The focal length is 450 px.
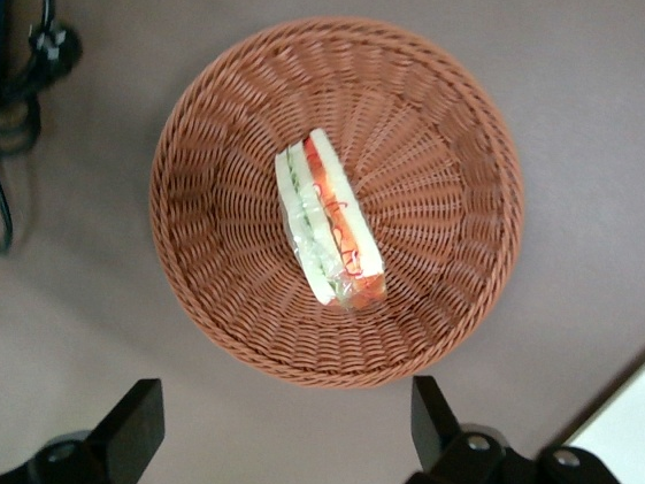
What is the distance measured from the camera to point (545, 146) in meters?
0.362

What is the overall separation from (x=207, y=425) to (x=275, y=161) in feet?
0.948

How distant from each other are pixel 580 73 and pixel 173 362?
1.501 ft

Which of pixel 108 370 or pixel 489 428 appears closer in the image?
pixel 489 428

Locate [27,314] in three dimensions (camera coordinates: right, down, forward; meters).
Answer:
(-0.304, 0.075, 0.473)

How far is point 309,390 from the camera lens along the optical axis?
44.6 cm

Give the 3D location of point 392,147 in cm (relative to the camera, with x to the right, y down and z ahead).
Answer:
(5.9, -7.8, 36.8)

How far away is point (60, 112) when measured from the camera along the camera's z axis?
41.7 cm

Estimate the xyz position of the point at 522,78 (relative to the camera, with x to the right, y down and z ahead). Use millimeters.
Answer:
(163, -133, 353)

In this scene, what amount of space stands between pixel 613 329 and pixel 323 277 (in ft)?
0.943

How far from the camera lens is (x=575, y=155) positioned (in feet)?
1.182

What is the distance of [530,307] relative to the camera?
1.297 feet

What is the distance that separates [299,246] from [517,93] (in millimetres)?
222

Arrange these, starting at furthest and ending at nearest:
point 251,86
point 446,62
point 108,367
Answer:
point 108,367 > point 251,86 > point 446,62

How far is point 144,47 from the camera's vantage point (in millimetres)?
392

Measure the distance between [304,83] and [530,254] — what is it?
0.801ft

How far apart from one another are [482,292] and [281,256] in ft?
0.562

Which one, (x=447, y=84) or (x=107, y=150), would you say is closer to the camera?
(x=447, y=84)

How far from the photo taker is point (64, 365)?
0.481 metres

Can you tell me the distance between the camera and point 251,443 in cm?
47.1

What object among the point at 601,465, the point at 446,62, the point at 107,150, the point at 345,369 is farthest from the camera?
the point at 107,150

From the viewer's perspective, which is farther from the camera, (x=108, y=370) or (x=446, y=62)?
(x=108, y=370)

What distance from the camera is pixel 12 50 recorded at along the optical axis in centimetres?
40.9
